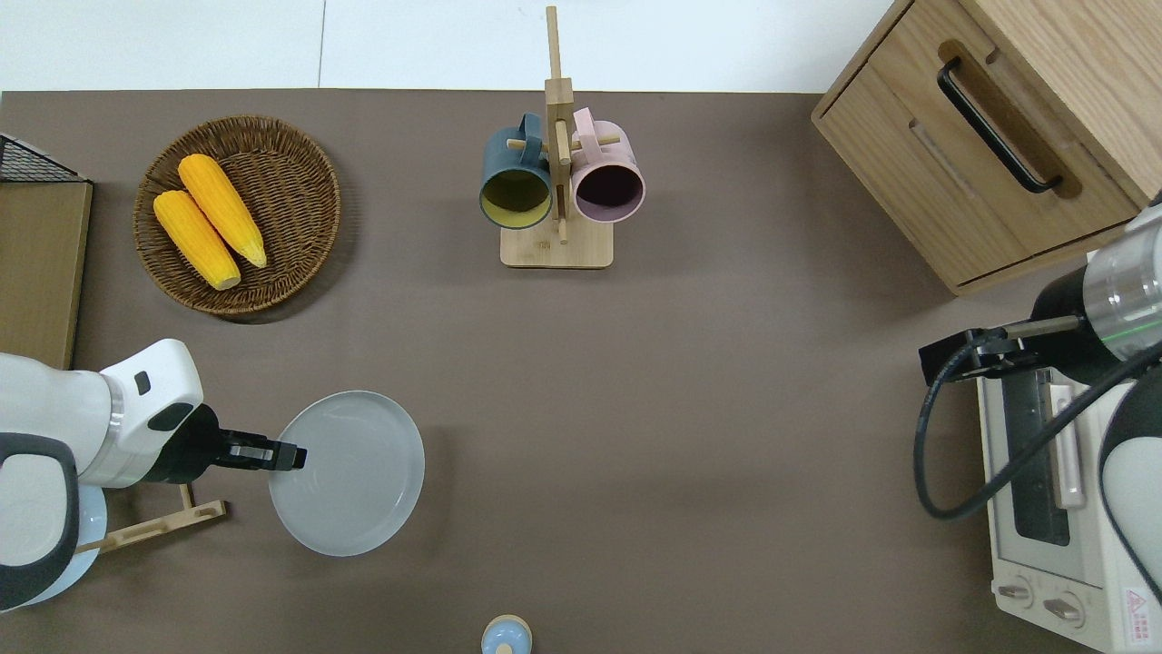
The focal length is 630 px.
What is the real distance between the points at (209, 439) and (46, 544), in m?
0.157
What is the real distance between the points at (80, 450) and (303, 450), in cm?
23.8
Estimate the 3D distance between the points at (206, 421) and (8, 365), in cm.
15.3
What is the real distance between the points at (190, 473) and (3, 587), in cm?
17.0
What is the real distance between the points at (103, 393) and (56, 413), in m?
0.036
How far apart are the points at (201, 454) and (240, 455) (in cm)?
3.7
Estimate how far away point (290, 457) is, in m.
0.658
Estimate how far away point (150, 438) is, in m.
0.491
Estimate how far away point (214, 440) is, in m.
0.557
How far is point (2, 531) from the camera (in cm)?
38.1
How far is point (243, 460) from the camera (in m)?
0.581
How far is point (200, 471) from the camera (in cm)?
55.3
